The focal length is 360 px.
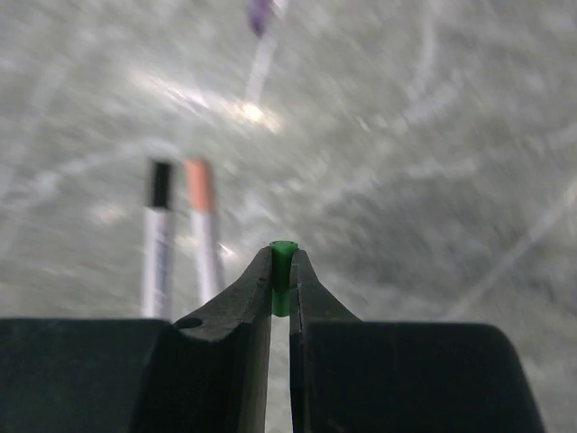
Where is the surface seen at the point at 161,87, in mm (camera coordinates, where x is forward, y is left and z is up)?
(217, 82, 78)

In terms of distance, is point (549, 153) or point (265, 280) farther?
point (549, 153)

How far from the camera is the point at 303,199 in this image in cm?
22.2

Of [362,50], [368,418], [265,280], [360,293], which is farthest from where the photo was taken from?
[360,293]

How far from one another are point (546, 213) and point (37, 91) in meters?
0.326

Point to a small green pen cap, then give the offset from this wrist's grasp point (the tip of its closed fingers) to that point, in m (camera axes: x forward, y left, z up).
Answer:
(282, 262), offset (-0.017, -0.001, 0.001)

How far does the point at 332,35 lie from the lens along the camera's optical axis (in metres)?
0.208

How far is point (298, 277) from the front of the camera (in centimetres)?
10.8

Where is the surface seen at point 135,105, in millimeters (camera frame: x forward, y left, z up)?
(219, 99, 68)

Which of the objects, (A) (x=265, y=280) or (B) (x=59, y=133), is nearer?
(A) (x=265, y=280)

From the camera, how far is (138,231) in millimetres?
230

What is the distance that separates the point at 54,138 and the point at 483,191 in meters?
0.272

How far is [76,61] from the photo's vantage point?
21.7cm

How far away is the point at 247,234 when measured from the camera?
0.227 m

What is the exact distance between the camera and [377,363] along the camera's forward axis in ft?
0.104

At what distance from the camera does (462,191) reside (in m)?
0.217

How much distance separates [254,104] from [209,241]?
3.50 inches

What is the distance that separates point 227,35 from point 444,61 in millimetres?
130
